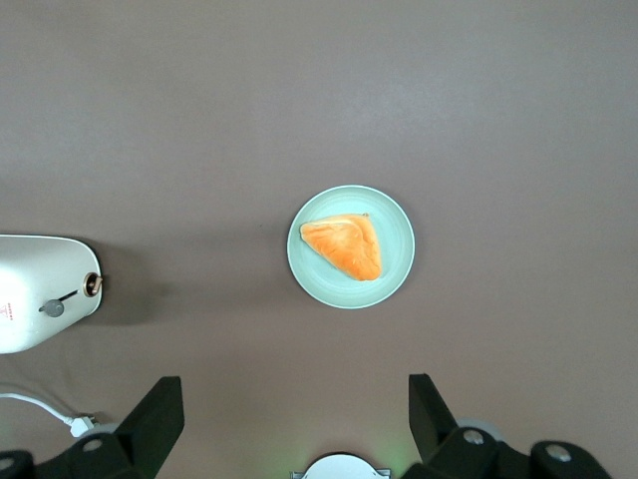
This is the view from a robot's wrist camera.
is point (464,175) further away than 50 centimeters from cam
yes
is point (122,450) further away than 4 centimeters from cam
yes
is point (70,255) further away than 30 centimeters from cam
yes
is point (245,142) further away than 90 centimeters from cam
no
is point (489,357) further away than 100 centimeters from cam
no
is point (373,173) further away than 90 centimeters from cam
no
